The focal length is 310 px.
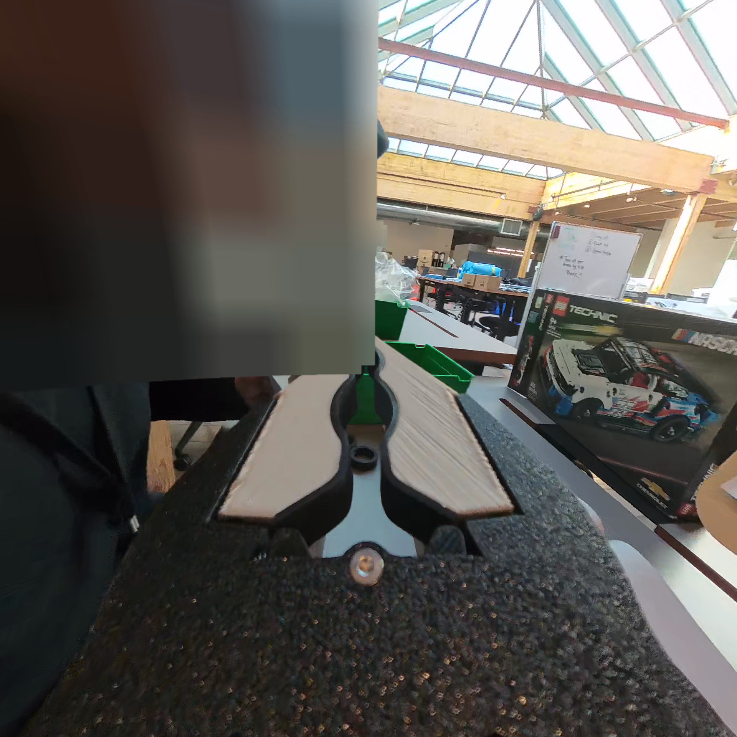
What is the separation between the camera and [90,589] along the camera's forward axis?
0.243 m

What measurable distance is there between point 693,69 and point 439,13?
394.2 centimetres

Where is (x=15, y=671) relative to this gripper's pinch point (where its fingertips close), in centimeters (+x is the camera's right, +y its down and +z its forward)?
(-21.9, 20.3, 4.0)

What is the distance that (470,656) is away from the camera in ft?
0.138

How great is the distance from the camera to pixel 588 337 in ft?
1.941

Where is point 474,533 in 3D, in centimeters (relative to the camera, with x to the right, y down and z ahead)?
(2.1, 3.2, 6.1)

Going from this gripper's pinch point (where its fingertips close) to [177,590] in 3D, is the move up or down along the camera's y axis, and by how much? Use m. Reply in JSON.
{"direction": "down", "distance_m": 0.051}

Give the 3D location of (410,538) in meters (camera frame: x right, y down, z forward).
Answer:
(0.046, 0.186, 0.338)

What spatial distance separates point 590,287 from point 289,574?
3.718 metres

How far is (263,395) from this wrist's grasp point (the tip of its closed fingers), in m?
0.216

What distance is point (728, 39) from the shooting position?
4.181 meters

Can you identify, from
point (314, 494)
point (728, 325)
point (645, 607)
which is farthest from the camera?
point (728, 325)

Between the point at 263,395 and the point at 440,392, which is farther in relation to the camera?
the point at 263,395

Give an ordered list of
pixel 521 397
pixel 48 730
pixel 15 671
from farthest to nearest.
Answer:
pixel 521 397 → pixel 15 671 → pixel 48 730

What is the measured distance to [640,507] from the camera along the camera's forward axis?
0.435 m

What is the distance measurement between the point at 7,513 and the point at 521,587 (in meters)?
0.280

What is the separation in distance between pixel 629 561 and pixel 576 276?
3329 millimetres

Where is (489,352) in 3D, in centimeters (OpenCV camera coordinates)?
(34.7, -4.5, 88.7)

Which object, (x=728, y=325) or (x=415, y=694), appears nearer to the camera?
(x=415, y=694)

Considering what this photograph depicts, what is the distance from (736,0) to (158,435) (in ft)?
25.135

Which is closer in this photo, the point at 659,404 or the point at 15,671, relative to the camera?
the point at 15,671

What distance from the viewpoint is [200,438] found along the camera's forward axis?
1.577m

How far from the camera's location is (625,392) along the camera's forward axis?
504 millimetres

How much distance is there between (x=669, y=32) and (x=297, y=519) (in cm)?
782.5

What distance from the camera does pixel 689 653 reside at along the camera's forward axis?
24.7cm

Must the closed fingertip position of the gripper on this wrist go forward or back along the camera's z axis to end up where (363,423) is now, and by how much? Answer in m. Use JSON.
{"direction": "forward", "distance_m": 0.402}

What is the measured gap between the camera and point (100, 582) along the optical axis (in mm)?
254
